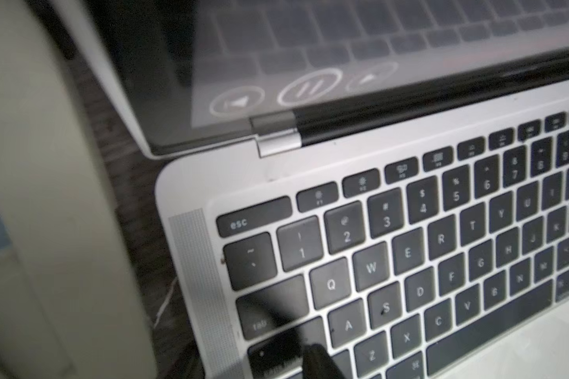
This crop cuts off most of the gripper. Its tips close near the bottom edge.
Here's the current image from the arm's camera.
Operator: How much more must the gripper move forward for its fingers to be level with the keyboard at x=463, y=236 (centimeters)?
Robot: 4 cm ahead.
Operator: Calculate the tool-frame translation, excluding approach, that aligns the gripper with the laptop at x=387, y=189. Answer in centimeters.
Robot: You'd move 5 cm right and 5 cm up.
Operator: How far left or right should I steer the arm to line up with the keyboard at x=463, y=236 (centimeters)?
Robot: From here, 10 cm right.
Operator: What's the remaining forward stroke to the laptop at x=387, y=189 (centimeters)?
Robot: About 3 cm.
